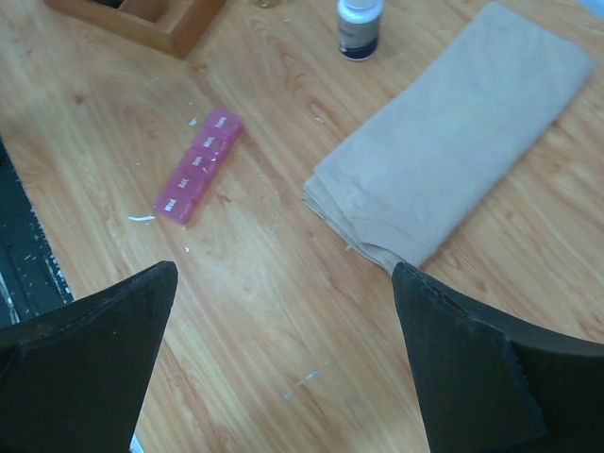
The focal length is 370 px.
What's the distance from the claw tips to the white bottle at (x=360, y=16)?
approx. 36.1 centimeters

What lateral offset separates the pink pill organiser strip at (x=200, y=164) from the gripper's fingertips?
left: 10.6 centimeters

